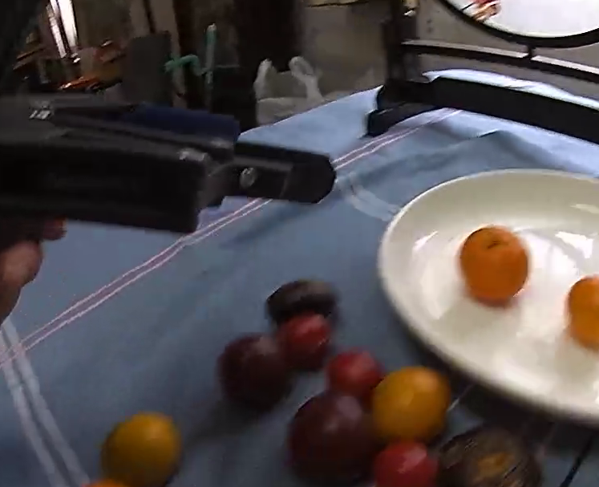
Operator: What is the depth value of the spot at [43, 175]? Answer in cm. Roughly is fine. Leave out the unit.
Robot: 11
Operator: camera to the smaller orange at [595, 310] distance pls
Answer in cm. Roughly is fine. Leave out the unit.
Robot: 23
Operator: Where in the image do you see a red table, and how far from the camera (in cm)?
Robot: Can't see any red table
